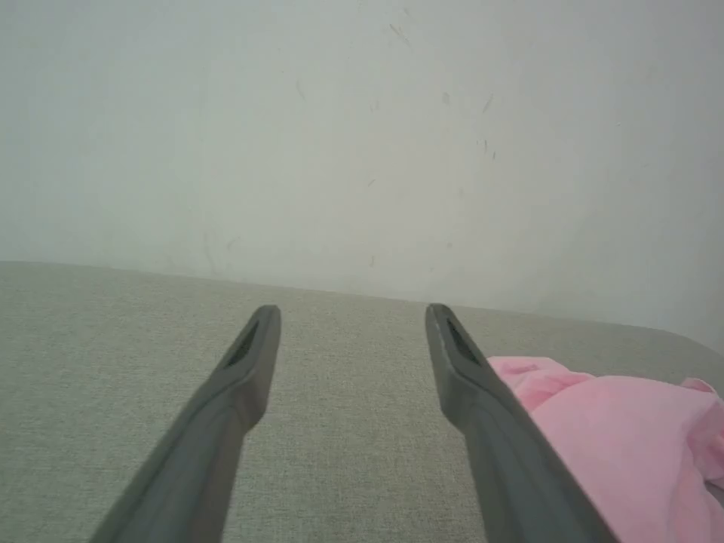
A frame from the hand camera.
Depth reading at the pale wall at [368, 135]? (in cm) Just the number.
53.2
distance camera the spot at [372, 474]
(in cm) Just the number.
23.5
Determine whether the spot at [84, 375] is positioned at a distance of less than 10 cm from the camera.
no
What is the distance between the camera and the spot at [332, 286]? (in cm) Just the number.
63.7
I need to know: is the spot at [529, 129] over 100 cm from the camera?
no
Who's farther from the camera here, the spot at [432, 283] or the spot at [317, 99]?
spot at [432, 283]
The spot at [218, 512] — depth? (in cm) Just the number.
6.3
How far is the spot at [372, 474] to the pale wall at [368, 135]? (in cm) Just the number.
43.7
